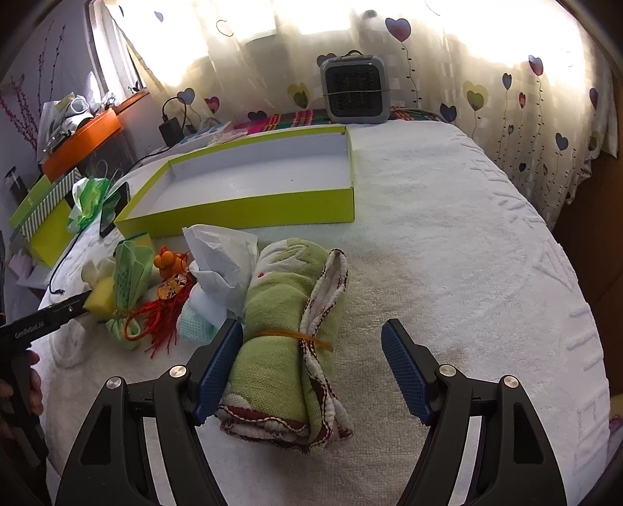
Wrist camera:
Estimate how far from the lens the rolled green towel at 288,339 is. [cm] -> 9.7cm
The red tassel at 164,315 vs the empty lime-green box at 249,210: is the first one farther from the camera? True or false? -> false
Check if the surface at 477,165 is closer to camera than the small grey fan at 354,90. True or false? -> true
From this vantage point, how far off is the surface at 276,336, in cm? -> 9.7cm
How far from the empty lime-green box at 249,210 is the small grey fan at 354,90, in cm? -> 31.1cm
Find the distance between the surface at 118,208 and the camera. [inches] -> 12.0in
